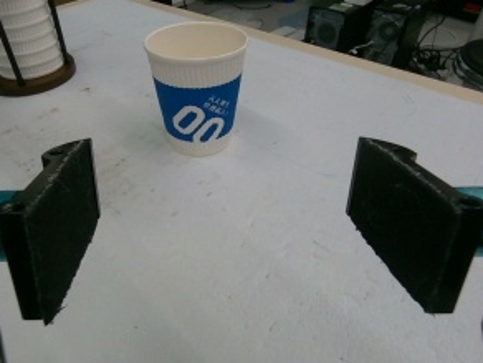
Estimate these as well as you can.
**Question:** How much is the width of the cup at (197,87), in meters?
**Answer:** 0.06 m

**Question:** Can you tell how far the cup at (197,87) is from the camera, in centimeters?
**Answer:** 26 cm

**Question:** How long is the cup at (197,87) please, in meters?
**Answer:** 0.11 m

